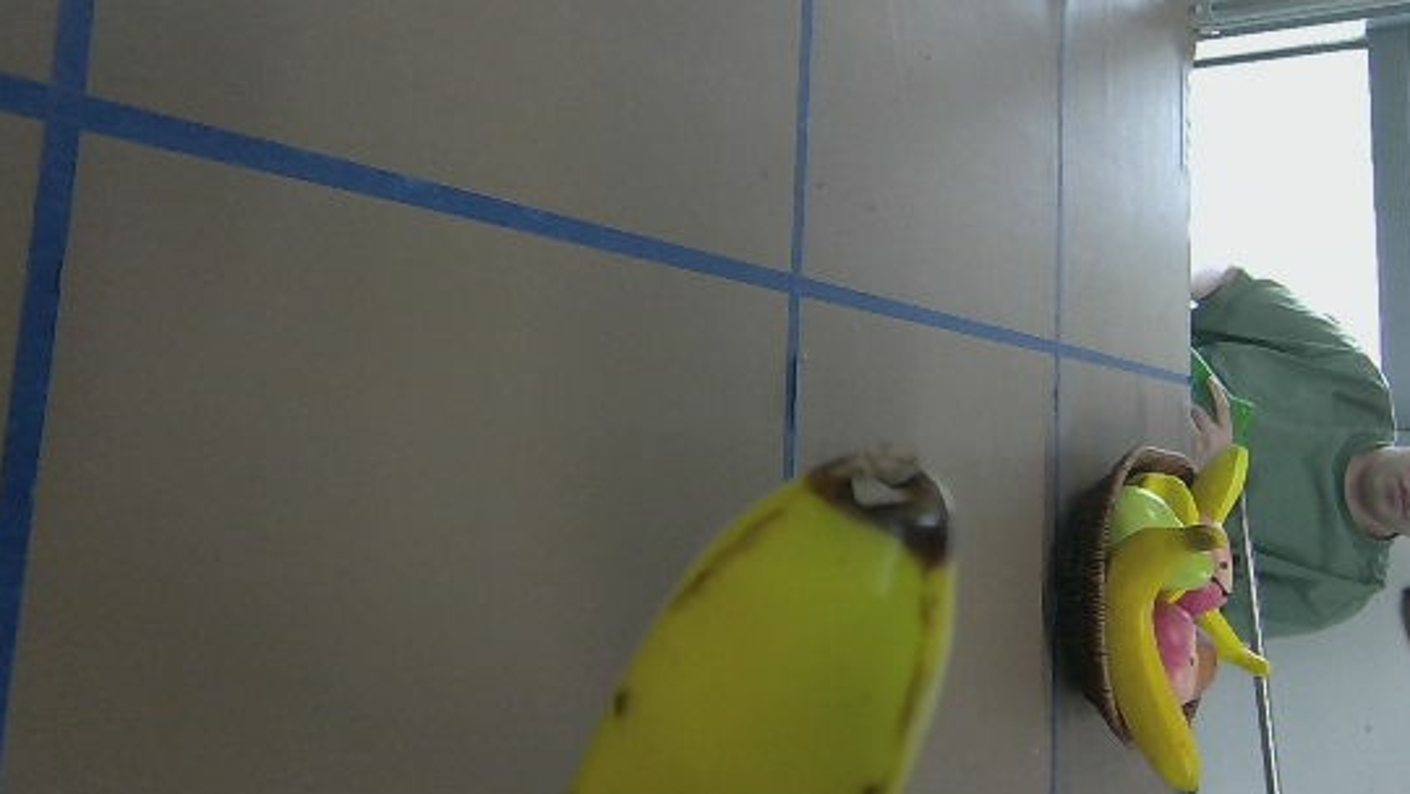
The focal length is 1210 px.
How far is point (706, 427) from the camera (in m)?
0.559
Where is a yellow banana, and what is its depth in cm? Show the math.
Location: (761, 732)
Edges: (649, 631), (912, 758)
Span in pixels = √((912 − 649)² + (758 − 631)²) = 292 px
Physical span ≈ 3.4 cm
Depth = focal length × physical span ÷ span in pixels = 1210 × 3.4 ÷ 292 = 14.1 cm
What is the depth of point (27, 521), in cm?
31.6
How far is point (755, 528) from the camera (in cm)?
14.5
